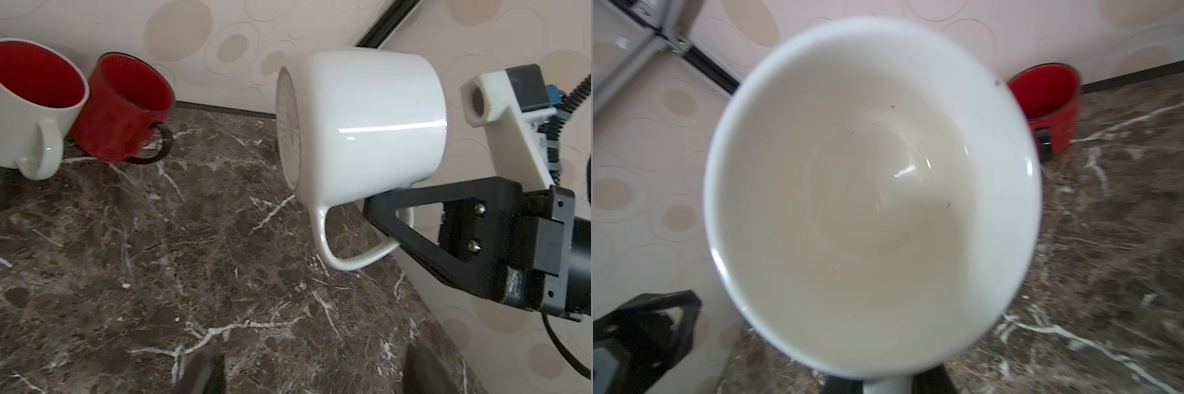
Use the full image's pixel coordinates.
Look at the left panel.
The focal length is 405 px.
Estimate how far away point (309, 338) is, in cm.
49.4
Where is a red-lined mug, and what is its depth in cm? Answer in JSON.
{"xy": [22, 109], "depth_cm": 33.2}
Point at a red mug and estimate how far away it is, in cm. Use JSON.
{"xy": [121, 115], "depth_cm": 41.8}
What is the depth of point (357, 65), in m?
0.230
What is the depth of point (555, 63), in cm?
72.8
